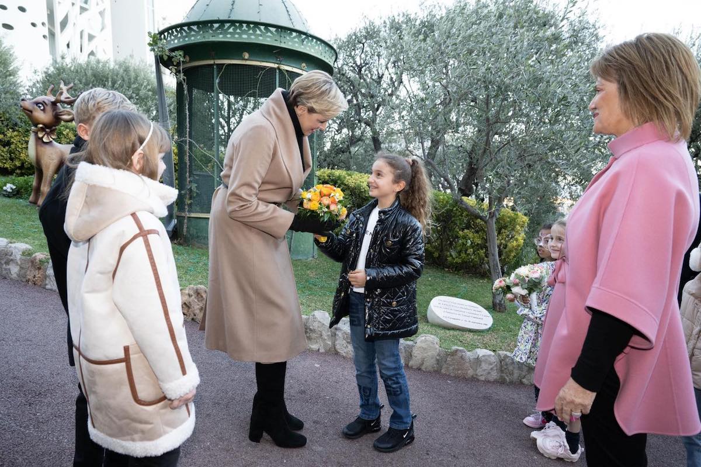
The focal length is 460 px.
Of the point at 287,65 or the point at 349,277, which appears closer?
the point at 349,277

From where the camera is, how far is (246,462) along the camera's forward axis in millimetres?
2936

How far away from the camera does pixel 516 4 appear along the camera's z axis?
20.1ft

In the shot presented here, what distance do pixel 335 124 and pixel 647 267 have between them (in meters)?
13.2

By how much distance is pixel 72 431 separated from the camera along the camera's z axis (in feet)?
10.1

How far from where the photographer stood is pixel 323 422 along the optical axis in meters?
3.55

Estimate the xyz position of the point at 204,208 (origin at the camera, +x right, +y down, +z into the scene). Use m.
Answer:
(-2.78, -0.47, 8.74)

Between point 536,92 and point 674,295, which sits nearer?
point 674,295

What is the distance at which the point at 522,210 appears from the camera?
250 inches

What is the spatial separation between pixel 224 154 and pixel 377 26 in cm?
741

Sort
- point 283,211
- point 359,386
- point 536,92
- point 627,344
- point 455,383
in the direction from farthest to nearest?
point 536,92, point 455,383, point 359,386, point 283,211, point 627,344

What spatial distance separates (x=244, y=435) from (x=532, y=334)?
98.6 inches

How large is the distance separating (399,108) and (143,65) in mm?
21984

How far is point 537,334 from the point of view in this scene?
395cm

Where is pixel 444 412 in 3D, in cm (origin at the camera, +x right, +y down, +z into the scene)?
(80, 151, 387)

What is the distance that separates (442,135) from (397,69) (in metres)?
4.01

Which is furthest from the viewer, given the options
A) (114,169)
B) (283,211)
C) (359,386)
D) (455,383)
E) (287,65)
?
(287,65)

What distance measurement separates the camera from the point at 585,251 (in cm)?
158

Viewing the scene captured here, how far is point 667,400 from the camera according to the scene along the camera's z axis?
1573mm

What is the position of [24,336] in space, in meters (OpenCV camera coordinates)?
(-3.23, 1.02, 4.54)

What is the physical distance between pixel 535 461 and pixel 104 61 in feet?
80.2

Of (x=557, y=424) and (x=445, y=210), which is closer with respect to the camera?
(x=557, y=424)

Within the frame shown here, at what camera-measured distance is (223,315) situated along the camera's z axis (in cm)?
290
